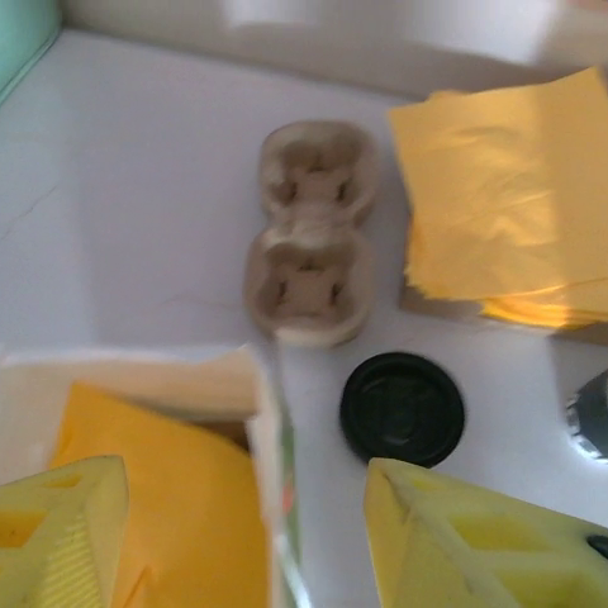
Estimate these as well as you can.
> If the yellow napkin at x=179, y=507 were pushed sideways toward the image's middle, would it go right or left?
right
> If the robot's leftward approach in the camera view was meant to end in line with the takeout coffee, which error did it make, stopped short or overshot?
overshot
> To push the takeout coffee out of the shot without it ever being centred, should the camera turn left or right?
left
